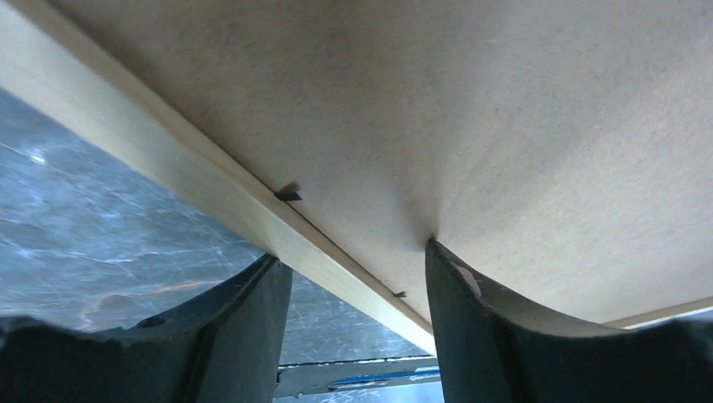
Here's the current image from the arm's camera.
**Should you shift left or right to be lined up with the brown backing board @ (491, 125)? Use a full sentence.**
The side of the gripper that the brown backing board @ (491, 125) is on is the right.

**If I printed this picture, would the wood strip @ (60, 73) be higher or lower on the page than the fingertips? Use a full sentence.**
The wood strip @ (60, 73) is higher in the picture.

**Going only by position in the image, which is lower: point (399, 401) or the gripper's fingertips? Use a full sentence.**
Point (399, 401) is lower in the image.

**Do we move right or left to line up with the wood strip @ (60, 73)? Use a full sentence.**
In the photo, the wood strip @ (60, 73) is found to the left of the gripper.

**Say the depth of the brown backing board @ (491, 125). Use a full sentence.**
In this image, the depth of the brown backing board @ (491, 125) is roughly 10.3 cm.

